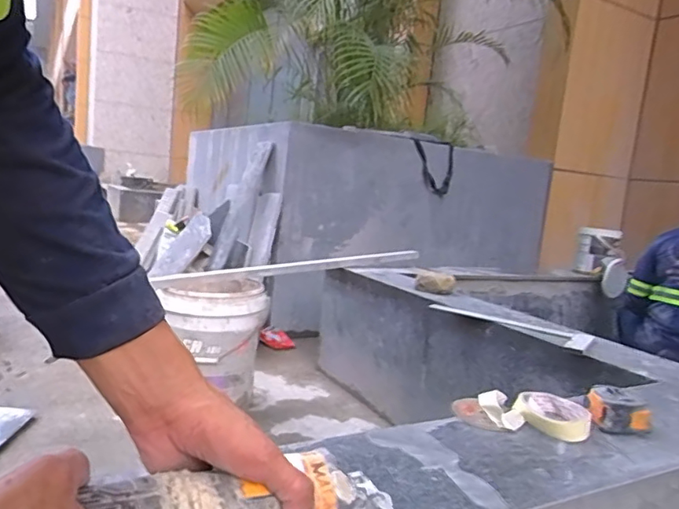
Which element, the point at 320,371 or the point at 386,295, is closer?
the point at 386,295

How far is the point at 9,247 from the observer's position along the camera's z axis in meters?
0.304

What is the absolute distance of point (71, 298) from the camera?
0.321 metres

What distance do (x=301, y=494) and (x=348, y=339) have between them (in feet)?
5.096

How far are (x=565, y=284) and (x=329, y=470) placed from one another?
8.207 ft

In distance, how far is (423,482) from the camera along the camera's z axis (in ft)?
1.796

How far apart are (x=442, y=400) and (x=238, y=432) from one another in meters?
1.207

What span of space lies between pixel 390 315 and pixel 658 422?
938 millimetres

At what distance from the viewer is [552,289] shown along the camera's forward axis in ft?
8.591

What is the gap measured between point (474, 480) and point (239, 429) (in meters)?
0.319

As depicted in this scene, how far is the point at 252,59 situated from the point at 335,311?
1450 mm

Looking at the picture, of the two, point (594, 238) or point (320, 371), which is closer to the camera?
point (320, 371)

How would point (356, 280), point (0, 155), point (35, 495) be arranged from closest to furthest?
point (35, 495), point (0, 155), point (356, 280)

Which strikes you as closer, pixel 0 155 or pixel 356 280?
pixel 0 155

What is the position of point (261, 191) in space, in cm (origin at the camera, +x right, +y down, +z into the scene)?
(-37.6, -30.3, 251.3)

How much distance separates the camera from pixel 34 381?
1726mm

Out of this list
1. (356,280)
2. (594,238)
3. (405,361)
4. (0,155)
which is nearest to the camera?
(0,155)

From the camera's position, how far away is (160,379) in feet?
1.129

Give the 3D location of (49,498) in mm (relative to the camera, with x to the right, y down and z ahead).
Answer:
(-152, 128, 267)

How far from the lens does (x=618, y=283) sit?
8.284 ft

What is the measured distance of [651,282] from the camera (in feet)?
7.521

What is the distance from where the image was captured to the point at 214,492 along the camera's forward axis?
341 mm

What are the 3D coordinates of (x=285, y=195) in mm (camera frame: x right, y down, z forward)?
(-250, -274, 2431)
